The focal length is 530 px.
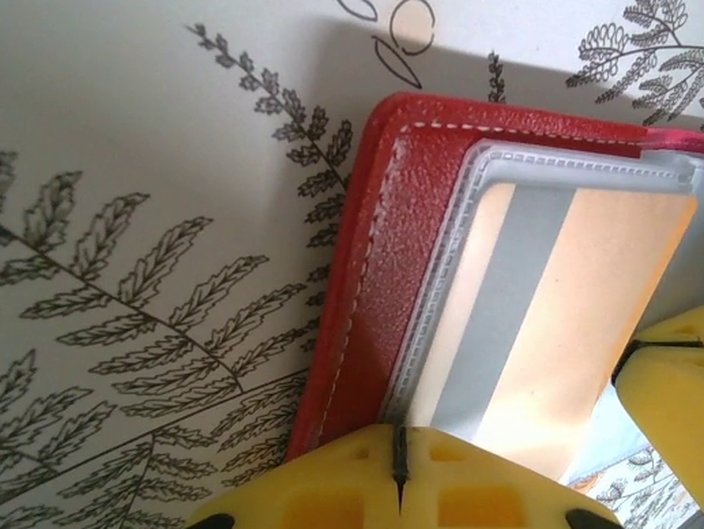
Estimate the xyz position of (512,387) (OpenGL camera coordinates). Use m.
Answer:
(0.031, -0.024, -0.100)

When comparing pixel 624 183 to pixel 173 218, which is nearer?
pixel 173 218

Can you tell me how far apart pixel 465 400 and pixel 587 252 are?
34mm

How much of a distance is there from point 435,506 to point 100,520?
1.88 inches

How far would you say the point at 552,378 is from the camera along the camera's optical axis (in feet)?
0.344

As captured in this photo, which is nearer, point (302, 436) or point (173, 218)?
point (173, 218)

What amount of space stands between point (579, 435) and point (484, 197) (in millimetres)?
82

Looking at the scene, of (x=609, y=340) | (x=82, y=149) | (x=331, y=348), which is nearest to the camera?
(x=82, y=149)

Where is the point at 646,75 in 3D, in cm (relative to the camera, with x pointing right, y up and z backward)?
(5.8, 3.7, -9.9)

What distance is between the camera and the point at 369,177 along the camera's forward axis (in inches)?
2.60

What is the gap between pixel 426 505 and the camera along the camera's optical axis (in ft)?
0.211

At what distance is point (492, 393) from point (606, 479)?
4.93 inches

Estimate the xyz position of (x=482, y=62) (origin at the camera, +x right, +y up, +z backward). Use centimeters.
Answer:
(1.9, 3.0, -7.7)

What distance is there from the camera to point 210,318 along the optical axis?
0.237 ft

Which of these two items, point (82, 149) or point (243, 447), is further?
point (243, 447)

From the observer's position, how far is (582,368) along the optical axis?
109 millimetres

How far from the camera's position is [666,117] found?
109mm

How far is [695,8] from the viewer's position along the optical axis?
0.324ft

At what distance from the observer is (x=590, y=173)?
0.080 m

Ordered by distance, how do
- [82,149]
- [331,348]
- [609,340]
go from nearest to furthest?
[82,149]
[331,348]
[609,340]

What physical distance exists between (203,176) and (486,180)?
0.037 meters

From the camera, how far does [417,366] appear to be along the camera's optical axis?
85 mm

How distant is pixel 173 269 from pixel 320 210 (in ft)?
0.068
